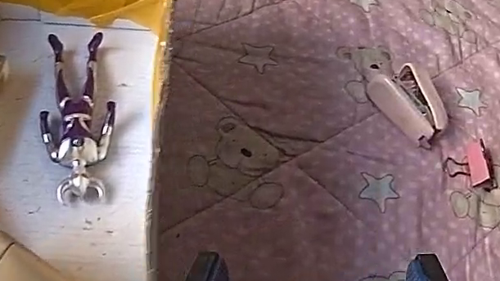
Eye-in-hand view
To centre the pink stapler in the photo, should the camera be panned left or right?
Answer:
right
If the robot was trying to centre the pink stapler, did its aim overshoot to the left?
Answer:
yes
